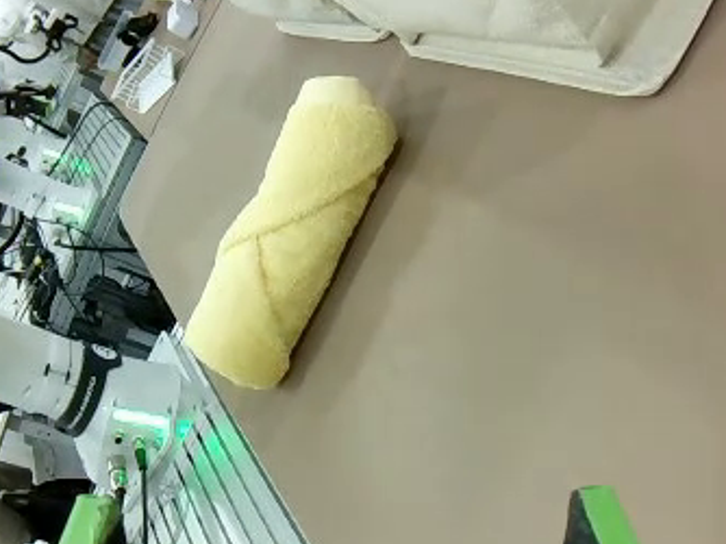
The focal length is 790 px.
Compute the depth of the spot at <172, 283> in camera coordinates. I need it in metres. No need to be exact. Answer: 0.82 metres
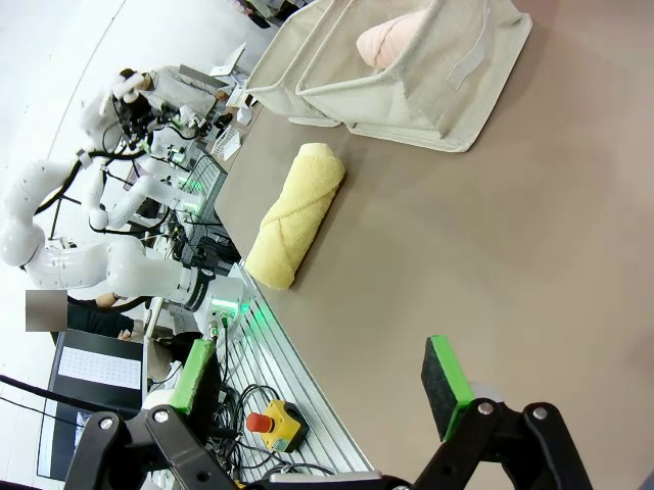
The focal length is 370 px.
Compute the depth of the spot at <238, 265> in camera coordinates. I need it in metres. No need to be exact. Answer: 1.13 metres
